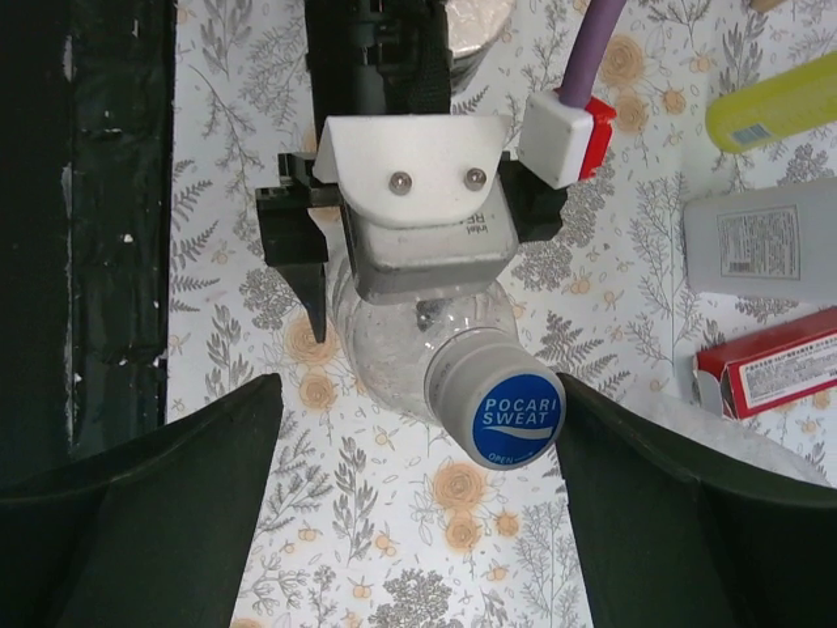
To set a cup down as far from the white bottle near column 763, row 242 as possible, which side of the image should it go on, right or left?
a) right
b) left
b
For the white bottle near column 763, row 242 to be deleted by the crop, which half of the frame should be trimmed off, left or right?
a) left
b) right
b
